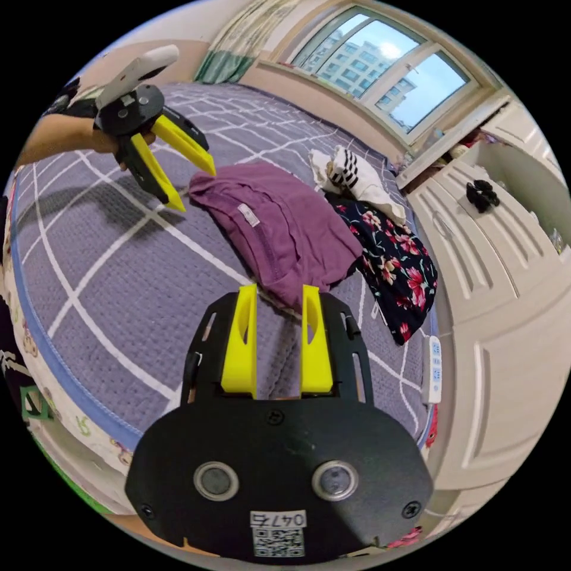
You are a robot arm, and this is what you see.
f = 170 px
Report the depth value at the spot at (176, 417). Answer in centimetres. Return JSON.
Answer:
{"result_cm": 4.1}
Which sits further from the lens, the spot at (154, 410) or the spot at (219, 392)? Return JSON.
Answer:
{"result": "spot at (154, 410)"}
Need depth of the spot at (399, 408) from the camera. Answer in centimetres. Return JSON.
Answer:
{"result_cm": 25.1}
